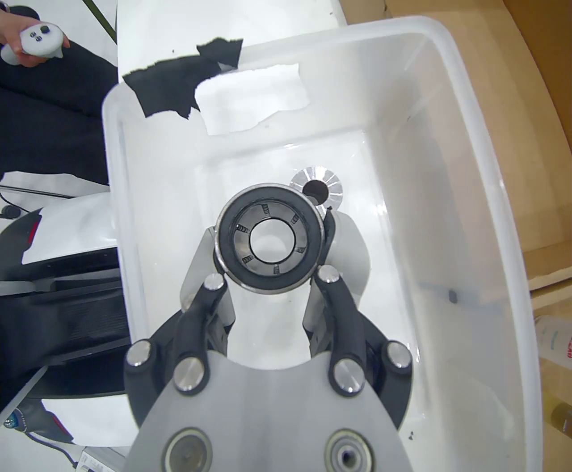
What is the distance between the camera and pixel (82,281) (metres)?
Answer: 0.57 m
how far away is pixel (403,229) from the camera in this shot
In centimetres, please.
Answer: 18 cm
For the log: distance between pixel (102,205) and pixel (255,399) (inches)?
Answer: 23 in
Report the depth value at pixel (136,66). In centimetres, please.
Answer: 22 cm
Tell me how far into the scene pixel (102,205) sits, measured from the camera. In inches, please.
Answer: 18 in
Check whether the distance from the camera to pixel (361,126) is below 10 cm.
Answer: No
